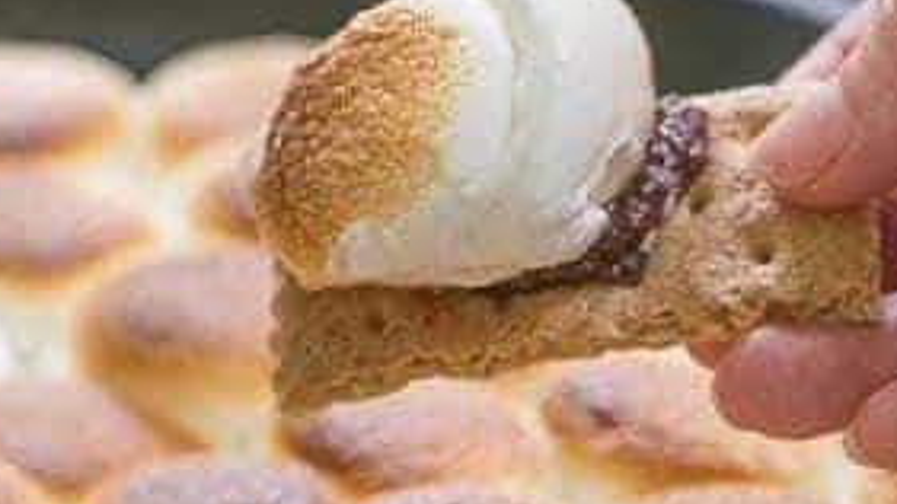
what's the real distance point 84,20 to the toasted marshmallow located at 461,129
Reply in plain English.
Straight-line distance, point 84,20 to the toasted marshmallow located at 461,129: 18.6 cm.

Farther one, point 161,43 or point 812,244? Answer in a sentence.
Of point 161,43 and point 812,244, the more remote from the camera is point 161,43.

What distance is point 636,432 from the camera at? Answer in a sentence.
From the lens, point 636,432 is about 52.9 cm away.

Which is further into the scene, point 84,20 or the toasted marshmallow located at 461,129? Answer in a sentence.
Of point 84,20 and the toasted marshmallow located at 461,129, the more distant from the viewpoint is point 84,20.

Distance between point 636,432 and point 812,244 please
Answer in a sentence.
The segment joining point 636,432 and point 812,244 has a length of 5.2 cm.

